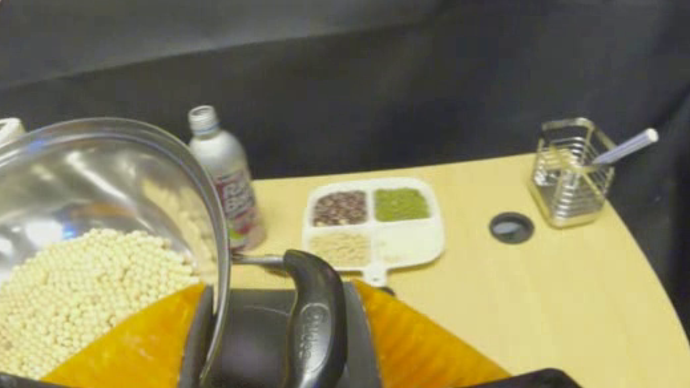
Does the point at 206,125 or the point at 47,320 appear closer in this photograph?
the point at 47,320

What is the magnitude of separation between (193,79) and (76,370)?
2.117 ft

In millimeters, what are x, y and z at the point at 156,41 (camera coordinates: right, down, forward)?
(-301, -274, 598)

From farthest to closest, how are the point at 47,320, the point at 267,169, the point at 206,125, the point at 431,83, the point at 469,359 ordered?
the point at 267,169 > the point at 431,83 > the point at 206,125 > the point at 47,320 > the point at 469,359

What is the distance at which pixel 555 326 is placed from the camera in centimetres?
35.6

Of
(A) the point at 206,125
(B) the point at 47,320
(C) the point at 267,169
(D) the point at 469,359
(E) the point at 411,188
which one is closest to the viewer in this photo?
(D) the point at 469,359

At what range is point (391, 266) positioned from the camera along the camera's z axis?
44.4 centimetres

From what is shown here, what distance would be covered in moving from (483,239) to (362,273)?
144mm

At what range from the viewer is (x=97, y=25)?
0.57 metres

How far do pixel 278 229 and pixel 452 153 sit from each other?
0.36m

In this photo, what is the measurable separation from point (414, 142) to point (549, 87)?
259 millimetres

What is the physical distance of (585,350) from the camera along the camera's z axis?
1.066ft

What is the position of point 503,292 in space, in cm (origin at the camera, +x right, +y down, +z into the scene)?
(16.1, 11.7, 40.2)

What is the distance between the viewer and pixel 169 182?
20.5 centimetres

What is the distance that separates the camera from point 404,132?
70.3 cm

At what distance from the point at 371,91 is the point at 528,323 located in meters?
0.46

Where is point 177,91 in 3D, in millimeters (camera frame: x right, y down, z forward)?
(-278, -191, 653)

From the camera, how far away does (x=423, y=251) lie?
1.490 ft

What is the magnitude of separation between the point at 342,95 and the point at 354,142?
0.10 metres

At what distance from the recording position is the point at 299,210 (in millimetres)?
553

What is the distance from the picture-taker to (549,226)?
1.531 feet

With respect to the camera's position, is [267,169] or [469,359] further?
[267,169]

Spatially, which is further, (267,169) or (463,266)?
(267,169)
